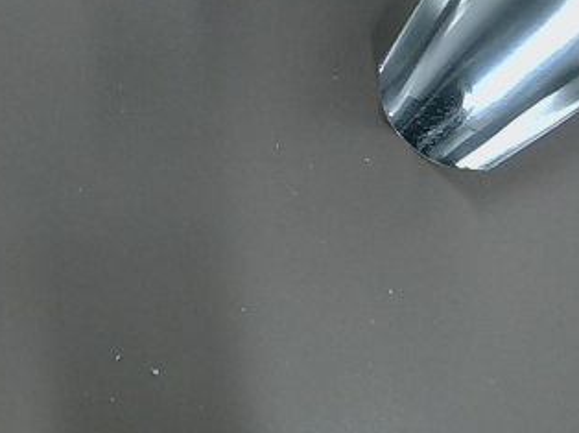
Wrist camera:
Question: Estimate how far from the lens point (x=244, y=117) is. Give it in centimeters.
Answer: 41 centimeters.

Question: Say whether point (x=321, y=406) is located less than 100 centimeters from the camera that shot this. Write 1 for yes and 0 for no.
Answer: 1

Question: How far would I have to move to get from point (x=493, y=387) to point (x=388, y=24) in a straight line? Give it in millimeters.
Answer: Around 177 millimeters, point to point.

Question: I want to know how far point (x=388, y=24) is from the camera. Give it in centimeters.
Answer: Point (x=388, y=24) sits about 41 centimeters away.

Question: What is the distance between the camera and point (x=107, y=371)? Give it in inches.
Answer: 16 inches.

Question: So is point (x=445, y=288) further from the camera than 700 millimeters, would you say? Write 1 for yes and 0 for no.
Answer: 0

